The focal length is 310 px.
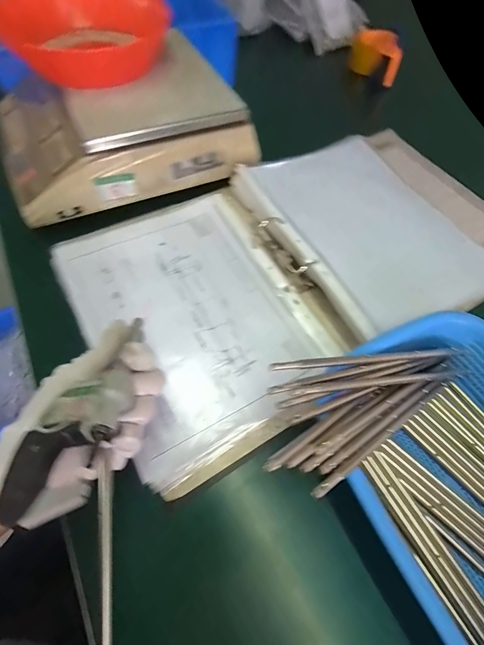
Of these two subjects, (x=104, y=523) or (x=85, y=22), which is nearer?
(x=104, y=523)

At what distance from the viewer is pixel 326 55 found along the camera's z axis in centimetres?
73.3

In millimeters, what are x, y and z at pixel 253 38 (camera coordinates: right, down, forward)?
(26, -663, 736)

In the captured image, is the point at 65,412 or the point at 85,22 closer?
the point at 65,412

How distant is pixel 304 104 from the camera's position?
82.2 centimetres

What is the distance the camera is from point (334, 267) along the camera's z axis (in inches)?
18.08

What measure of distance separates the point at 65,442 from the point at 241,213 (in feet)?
1.173

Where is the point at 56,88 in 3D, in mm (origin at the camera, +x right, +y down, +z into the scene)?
(-236, -299, 402)

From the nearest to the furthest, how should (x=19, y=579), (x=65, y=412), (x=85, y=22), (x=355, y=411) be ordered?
(x=65, y=412) → (x=355, y=411) → (x=19, y=579) → (x=85, y=22)

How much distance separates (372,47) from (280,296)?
609mm

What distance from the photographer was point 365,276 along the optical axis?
452 millimetres

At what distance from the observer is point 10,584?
1.216ft

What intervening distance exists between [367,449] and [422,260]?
30.1 cm

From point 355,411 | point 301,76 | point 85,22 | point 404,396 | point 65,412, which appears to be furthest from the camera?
point 301,76

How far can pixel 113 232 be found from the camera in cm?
42.0

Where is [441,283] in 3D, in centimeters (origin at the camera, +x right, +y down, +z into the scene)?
(26.5, -5.1, 41.9)

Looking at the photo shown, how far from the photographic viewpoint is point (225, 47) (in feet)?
1.847

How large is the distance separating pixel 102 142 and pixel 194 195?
0.460ft

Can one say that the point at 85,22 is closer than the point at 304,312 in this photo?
No

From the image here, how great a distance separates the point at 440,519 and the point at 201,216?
431 mm

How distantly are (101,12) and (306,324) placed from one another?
54.3 centimetres

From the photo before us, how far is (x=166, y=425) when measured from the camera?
30.4 centimetres

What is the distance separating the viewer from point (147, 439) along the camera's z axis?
0.296 meters
